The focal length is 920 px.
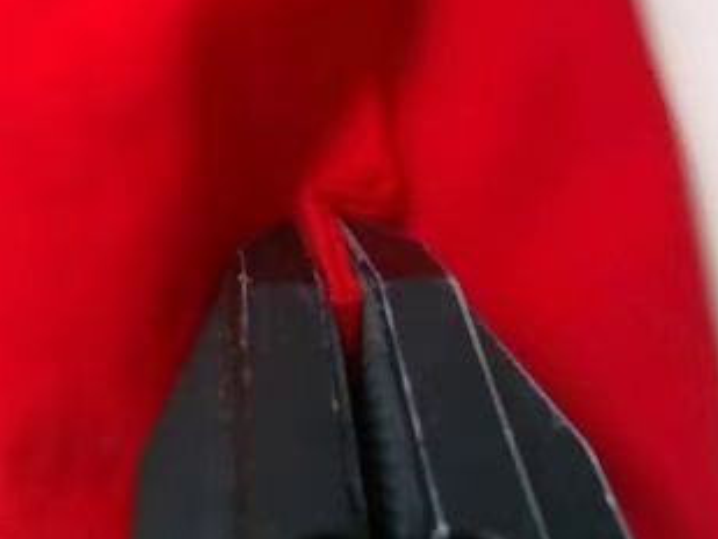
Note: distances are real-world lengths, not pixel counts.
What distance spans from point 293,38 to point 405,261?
30 mm

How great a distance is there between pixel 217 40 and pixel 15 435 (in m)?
0.042

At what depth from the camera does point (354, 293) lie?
76 millimetres

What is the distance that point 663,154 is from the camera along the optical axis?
0.112 m

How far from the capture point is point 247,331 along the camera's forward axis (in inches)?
2.77

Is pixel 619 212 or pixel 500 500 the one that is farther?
pixel 619 212

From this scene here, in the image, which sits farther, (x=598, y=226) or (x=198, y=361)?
(x=598, y=226)

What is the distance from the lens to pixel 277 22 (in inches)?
3.66

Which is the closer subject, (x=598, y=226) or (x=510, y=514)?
(x=510, y=514)

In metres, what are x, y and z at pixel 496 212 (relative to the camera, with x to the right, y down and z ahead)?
(0.015, -0.006, 0.104)

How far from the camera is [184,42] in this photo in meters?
0.088

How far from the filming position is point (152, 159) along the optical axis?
86mm

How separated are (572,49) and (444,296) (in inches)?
1.99

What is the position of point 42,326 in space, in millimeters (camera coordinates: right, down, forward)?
(-29, 5, 83)

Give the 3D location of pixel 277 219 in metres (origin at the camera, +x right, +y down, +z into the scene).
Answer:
(-0.008, -0.005, 0.092)

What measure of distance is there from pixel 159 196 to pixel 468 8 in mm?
46

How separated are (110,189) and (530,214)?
4.7 cm

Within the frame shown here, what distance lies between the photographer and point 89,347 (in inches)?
3.23

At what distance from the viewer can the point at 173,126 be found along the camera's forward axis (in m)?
0.087

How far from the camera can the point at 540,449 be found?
6.6 centimetres

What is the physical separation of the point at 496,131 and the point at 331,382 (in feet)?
0.160
